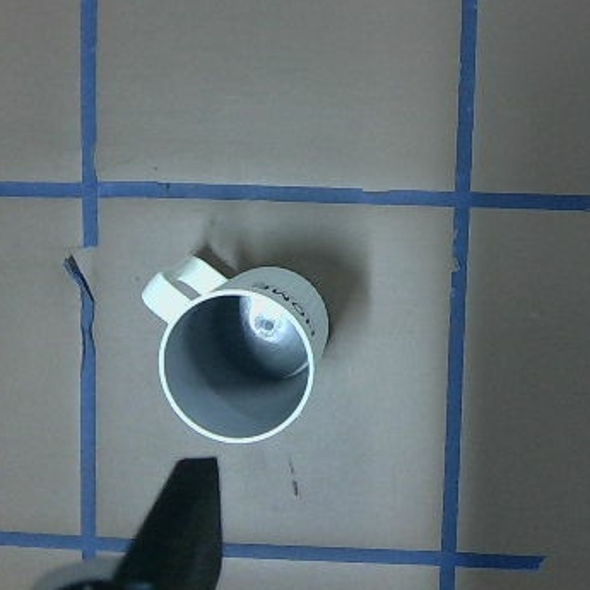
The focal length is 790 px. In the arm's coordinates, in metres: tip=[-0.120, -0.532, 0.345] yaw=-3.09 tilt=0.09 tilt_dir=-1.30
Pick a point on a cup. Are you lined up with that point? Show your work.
Cup: pixel (243, 342)
Where the gripper would land: (429, 269)
Error right in the picture ≈ -0.123 m
Error up in the picture ≈ -0.047 m
Picture right, in the arm's axes = (cos(yaw), sin(yaw)) = (cos(-3.09), sin(-3.09)) = (-0.999, -0.052)
Picture up, in the arm's axes = (-sin(yaw), cos(yaw)) = (0.052, -0.999)
Move = error right × picture right + error up × picture up = -0.123 × (-0.999, -0.052) + (-0.047) × (0.052, -0.999) = (0.120, 0.053) m
New position = tip + move = (-0.120, -0.532) + (0.120, 0.053) = (0.000, -0.479) m
Distance to move = √(0.120² + 0.053²) = 0.131 m
Lined up (within 0.02 m)? 0.131 ≥ 0.02, so no
